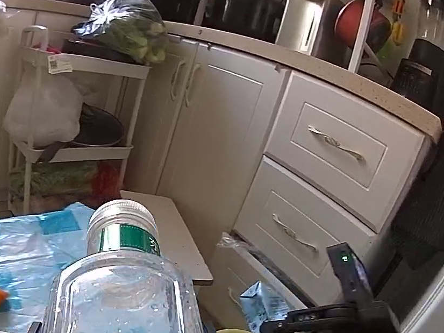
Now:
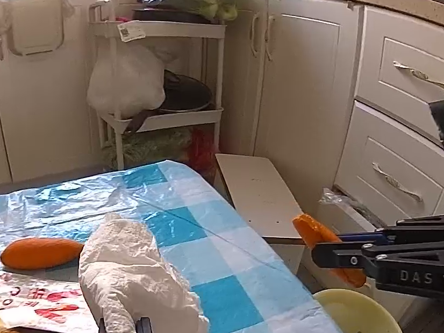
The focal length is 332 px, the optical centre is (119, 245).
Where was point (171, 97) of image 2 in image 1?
[84, 130]
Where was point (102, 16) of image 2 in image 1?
[33, 42]
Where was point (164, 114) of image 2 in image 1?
[76, 148]
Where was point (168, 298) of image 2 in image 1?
moved
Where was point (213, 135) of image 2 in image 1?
[119, 170]
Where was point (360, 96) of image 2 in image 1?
[270, 152]
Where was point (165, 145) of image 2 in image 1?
[72, 177]
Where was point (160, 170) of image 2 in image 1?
[74, 217]
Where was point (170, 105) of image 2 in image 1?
[83, 139]
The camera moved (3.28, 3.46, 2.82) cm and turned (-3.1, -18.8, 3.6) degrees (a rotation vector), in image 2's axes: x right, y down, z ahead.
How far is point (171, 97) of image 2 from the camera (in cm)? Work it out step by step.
In image 1: (84, 130)
Lens distortion: too large to triangulate
Estimated depth ≈ 93.7 cm
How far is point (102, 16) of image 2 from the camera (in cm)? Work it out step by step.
In image 1: (33, 42)
Lens distortion: too large to triangulate
Estimated depth ≈ 75.5 cm
